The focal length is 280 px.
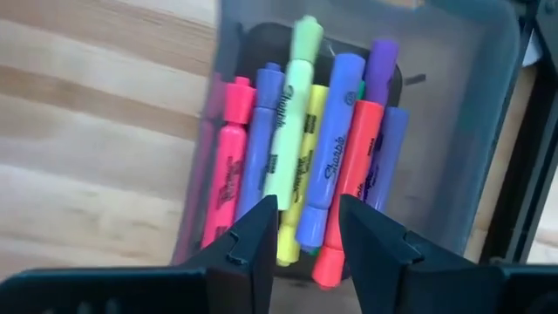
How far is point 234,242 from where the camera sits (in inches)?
2.67

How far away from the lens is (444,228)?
0.715 ft

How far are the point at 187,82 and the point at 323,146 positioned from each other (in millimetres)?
99

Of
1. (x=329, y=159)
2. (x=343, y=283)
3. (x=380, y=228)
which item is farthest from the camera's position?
(x=343, y=283)

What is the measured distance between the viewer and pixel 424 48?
198mm

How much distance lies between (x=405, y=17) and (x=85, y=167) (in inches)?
9.45

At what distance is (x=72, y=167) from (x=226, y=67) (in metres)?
0.120

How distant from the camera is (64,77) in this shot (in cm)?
17.6

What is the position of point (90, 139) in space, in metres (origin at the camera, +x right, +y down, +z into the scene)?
(-0.126, -0.011, 0.182)

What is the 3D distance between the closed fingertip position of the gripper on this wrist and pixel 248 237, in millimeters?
43

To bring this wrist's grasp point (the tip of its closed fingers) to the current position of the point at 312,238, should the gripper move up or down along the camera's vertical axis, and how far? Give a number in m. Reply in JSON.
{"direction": "down", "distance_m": 0.030}

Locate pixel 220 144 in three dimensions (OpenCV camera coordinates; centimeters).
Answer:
(-4.0, -0.8, 17.7)

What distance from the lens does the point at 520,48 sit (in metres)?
0.199

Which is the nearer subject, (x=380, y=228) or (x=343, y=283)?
(x=380, y=228)

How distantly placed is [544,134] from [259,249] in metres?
0.251

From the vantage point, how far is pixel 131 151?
0.611 feet

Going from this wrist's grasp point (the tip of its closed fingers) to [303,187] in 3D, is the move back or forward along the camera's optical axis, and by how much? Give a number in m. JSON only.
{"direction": "forward", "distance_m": 0.070}

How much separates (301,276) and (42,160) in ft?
0.632

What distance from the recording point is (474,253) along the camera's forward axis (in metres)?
0.228

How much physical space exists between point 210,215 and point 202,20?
0.416 ft

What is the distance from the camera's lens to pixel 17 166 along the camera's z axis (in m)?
0.177

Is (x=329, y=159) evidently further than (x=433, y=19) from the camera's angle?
No

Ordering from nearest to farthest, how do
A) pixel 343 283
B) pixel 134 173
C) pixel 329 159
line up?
pixel 329 159
pixel 134 173
pixel 343 283

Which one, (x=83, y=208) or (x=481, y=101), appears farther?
(x=481, y=101)

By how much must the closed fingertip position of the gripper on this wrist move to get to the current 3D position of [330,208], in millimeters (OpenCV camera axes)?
(18, 13, 66)

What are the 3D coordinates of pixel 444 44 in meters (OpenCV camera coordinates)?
(0.113, -0.080, 0.199)

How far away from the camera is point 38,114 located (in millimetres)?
176
